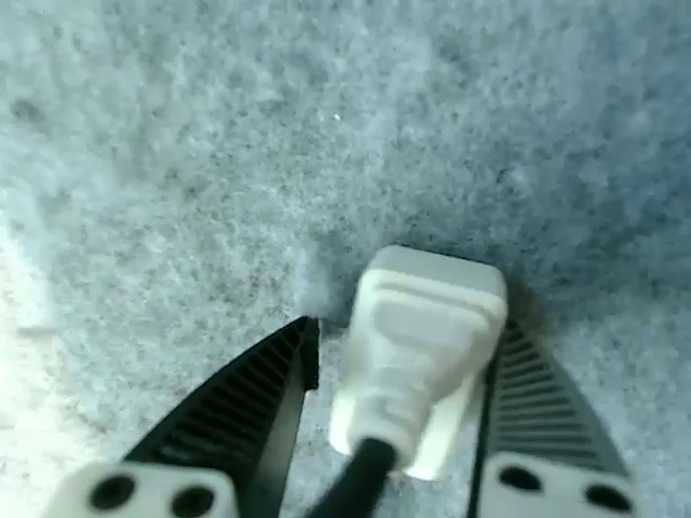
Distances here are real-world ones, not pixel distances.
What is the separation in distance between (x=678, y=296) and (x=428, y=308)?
63 mm

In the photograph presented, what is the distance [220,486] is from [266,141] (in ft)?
0.210

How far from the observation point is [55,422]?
5.33 inches

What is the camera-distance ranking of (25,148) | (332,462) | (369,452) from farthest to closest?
(332,462) → (25,148) → (369,452)

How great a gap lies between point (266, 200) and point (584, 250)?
72 millimetres

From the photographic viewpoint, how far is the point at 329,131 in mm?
99

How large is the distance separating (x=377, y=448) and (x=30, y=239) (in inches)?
3.54

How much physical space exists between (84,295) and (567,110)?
11.4 cm

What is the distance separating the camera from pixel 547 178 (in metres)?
0.103

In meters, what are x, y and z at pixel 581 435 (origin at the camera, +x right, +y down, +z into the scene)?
(0.041, 0.030, 0.084)

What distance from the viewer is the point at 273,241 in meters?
0.110

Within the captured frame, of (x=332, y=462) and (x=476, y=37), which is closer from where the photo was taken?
(x=476, y=37)

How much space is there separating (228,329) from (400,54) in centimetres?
7.4

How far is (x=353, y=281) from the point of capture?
0.375 feet

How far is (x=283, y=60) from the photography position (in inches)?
3.68

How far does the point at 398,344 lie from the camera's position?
9.5cm

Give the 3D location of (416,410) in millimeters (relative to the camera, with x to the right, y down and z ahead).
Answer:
(13, 27, 88)

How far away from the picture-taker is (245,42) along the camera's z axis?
9.2 centimetres

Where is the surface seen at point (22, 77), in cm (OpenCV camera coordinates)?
(-6.4, -3.6, 9.6)

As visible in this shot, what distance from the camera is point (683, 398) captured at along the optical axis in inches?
5.00

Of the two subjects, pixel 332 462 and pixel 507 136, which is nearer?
pixel 507 136

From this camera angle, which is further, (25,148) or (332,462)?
(332,462)

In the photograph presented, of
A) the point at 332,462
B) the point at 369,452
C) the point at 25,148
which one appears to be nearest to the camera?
the point at 369,452
